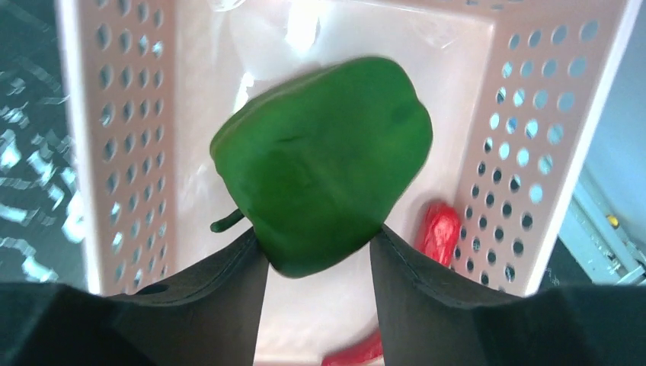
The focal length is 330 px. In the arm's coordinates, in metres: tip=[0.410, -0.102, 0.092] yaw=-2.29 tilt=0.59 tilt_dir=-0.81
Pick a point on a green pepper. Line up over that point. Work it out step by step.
Green pepper: pixel (319, 150)
Where the gripper would land: (319, 228)
Offset right in the image ≈ -0.001 m
Offset up in the image ≈ 0.039 m
Image right, in the arm's axes = (cos(yaw), sin(yaw)) = (cos(-2.29), sin(-2.29)) = (-0.659, -0.752)
Image up, in the arm's axes = (-sin(yaw), cos(yaw)) = (0.752, -0.659)
Move = offset right × image right + offset up × image up = -0.001 × (-0.659, -0.752) + 0.039 × (0.752, -0.659) = (0.030, -0.025) m
Target = tip + move = (0.410, -0.102) + (0.030, -0.025) = (0.440, -0.127) m
Distance to move = √(0.030² + (-0.025)²) = 0.039 m
Lined up before moving (within 0.02 m)? 0.039 ≥ 0.02, so no
